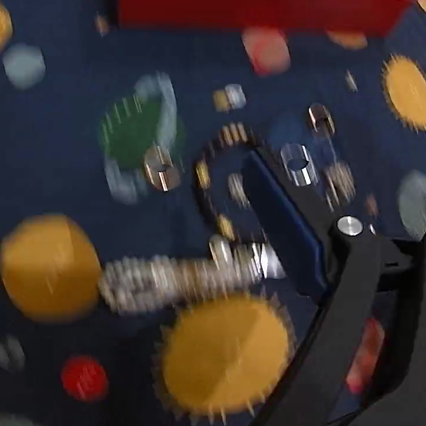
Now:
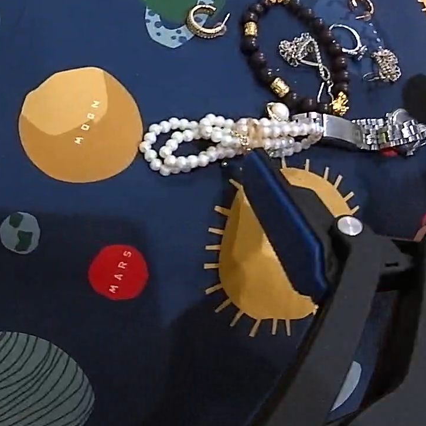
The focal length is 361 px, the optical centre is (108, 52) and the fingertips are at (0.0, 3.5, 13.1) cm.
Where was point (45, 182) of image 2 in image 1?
[23, 315]
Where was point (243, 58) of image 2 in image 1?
[193, 201]
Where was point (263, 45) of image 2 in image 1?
[214, 185]
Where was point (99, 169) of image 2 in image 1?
[66, 313]
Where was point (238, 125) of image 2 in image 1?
[180, 273]
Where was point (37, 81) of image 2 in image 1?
[12, 224]
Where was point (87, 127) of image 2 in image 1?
[55, 272]
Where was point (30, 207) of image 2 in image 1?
[13, 333]
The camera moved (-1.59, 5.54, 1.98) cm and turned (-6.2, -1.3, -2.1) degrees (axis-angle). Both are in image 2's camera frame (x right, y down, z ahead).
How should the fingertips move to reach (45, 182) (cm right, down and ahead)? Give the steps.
Same point in image 1: (23, 315)
Lens distortion: too large to triangulate
Depth ≈ 11.8 cm
Right of the camera ≈ -2.2 cm
Down from the camera ≈ 4.5 cm
From the fingertips = (right, down, depth) − fingertips = (-2.2, 4.5, 11.8) − (0.0, 3.5, 13.1) = (-2.2, 1.0, -1.3) cm
Would the fingertips close on that exact spot? maybe
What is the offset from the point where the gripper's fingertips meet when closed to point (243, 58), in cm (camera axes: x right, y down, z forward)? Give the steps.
Same point in image 1: (193, 201)
Lens distortion: too large to triangulate
Depth ≈ 15.4 cm
Right of the camera ≈ 6.0 cm
Down from the camera ≈ 0.3 cm
From the fingertips = (right, down, depth) − fingertips = (6.0, 0.3, 15.4) − (0.0, 3.5, 13.1) = (6.0, -3.2, 2.3) cm
Would the fingertips close on that exact spot? no
